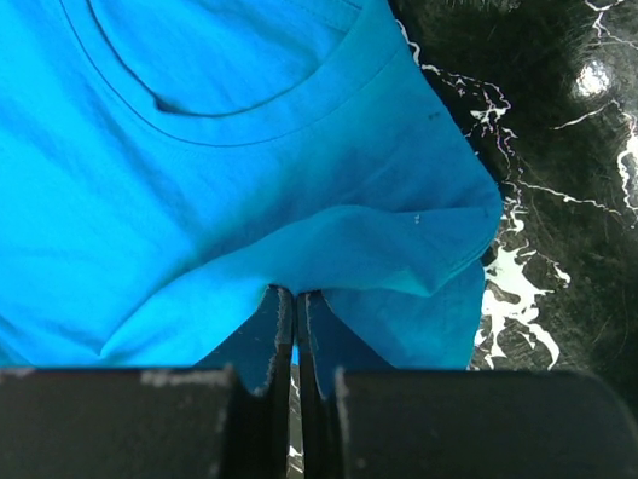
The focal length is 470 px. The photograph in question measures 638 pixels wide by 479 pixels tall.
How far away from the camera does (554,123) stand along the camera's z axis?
0.551ft

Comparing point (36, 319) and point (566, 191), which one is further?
point (36, 319)

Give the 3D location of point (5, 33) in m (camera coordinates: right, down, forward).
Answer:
(-0.174, -0.114, 0.249)

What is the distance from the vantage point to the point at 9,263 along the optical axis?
36.4 cm

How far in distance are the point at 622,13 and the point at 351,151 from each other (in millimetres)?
102

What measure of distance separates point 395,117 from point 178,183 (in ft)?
0.409

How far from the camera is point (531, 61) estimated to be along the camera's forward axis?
16.1cm

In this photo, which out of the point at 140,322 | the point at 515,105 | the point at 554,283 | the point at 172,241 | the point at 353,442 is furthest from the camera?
the point at 140,322

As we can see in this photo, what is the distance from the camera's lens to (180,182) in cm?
24.9

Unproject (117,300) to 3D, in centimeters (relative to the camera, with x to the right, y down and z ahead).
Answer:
(-14.0, 4.3, 32.5)

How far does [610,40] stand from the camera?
15.0 cm

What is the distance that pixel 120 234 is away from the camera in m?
0.290

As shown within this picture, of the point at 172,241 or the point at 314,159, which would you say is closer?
the point at 314,159

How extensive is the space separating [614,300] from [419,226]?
0.082 m

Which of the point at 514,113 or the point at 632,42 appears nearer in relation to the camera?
the point at 632,42

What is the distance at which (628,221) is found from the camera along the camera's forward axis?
174 millimetres

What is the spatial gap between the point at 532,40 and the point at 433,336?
0.111m

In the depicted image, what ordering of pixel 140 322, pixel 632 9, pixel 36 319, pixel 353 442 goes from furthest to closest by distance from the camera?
pixel 36 319 > pixel 140 322 > pixel 632 9 > pixel 353 442

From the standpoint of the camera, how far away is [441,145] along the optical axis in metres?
0.184

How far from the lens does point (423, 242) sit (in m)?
0.179

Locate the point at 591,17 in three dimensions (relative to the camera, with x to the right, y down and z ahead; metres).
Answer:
(0.086, -0.070, 0.149)

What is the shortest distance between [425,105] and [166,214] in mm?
157

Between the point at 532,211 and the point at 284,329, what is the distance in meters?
0.127
